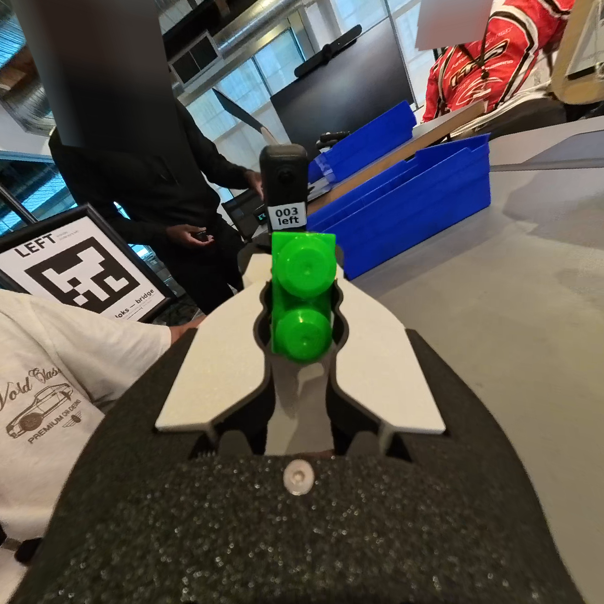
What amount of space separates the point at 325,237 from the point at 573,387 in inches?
7.35

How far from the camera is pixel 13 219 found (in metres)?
3.392

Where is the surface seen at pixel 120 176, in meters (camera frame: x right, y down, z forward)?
(-0.545, -0.376, 0.762)

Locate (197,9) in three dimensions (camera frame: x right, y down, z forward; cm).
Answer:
(-120.6, -336.6, 291.4)

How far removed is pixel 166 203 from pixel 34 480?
795 millimetres

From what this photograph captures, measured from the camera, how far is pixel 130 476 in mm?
52

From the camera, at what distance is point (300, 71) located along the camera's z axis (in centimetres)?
307.8

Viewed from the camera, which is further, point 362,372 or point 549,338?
point 549,338

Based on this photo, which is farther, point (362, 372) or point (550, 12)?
point (550, 12)

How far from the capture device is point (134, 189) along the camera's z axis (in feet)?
2.604

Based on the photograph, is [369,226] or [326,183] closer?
[369,226]

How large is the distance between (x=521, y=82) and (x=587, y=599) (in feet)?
5.657

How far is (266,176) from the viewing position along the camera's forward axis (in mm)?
238

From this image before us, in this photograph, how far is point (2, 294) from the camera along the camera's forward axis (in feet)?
1.139

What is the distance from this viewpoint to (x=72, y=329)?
375 millimetres

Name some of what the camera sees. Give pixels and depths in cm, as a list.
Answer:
- green block (304, 271): 10.7 cm
- framed marker sign (81, 271): 59.0 cm

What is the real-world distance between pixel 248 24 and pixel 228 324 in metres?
4.899

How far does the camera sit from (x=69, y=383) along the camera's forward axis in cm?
35.4
